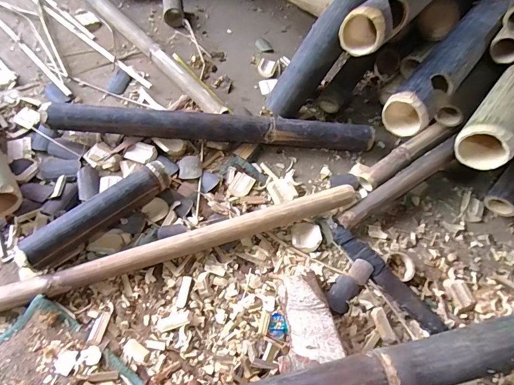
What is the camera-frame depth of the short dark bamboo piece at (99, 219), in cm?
57.9
